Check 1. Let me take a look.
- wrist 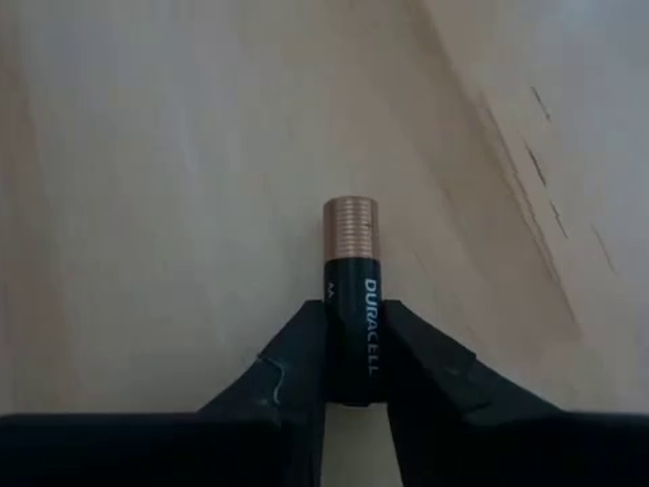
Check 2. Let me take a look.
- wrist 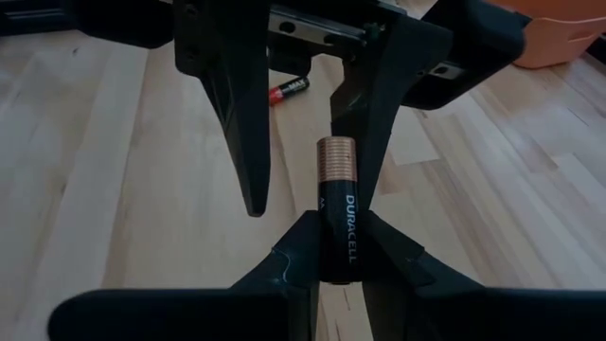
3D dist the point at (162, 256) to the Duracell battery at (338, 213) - 17.1cm
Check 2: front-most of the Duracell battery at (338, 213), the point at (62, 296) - the Duracell battery at (338, 213)
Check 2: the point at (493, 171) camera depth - 26.2cm
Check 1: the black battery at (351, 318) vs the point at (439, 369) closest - the point at (439, 369)
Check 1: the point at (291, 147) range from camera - 11.8cm
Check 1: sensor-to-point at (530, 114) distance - 12.6cm
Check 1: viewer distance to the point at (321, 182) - 11.6cm
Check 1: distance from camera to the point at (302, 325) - 8.9cm
